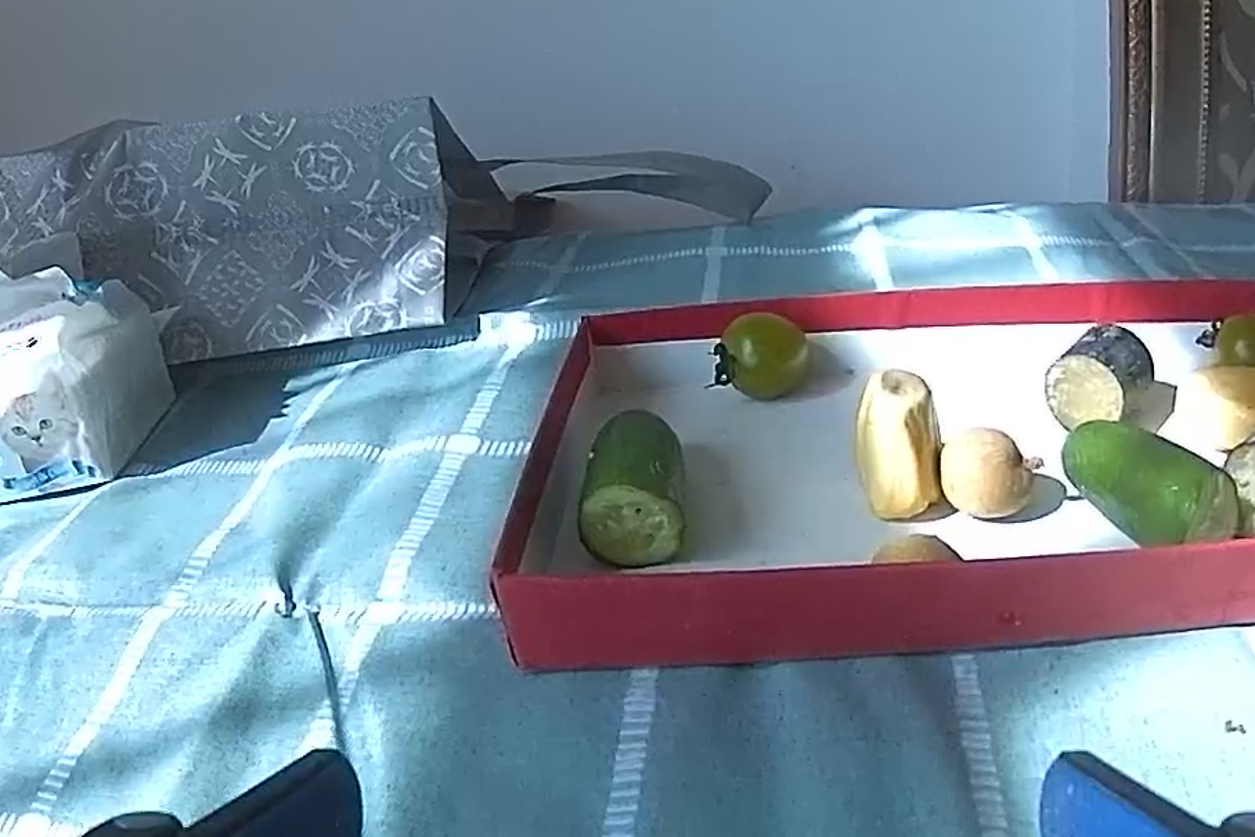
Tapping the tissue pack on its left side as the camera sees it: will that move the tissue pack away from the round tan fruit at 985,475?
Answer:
No.
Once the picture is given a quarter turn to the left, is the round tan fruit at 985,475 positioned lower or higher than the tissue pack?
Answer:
Higher.
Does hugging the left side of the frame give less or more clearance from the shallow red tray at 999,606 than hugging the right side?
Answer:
More.
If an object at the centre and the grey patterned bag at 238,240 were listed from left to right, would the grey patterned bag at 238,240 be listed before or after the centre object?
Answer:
Before.
